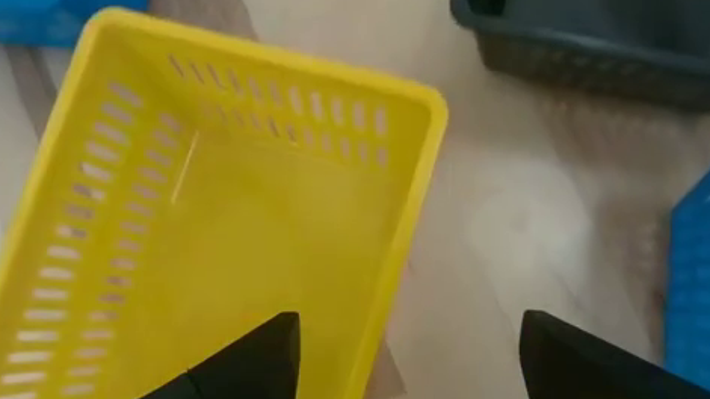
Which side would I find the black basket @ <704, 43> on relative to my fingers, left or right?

right

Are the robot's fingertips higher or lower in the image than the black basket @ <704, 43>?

lower

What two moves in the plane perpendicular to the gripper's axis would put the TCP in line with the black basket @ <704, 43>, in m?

right by 0.117, then up by 0.065

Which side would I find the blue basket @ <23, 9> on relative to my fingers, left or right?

left

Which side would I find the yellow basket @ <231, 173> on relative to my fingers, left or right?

left

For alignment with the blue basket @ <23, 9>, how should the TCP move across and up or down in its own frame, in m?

left by 0.123, then up by 0.074

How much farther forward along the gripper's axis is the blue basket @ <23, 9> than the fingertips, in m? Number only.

0.080

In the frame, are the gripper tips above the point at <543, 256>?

no

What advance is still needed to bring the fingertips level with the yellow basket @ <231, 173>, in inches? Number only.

3.9

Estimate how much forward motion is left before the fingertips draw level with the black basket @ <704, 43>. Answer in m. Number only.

0.103

